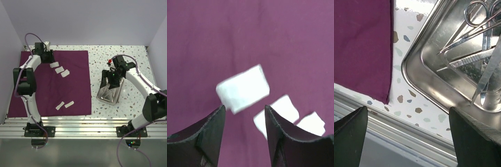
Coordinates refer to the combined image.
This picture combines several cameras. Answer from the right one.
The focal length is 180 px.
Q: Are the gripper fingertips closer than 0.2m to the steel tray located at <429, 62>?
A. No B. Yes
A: B.
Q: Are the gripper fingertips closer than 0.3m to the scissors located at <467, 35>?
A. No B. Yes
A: B.
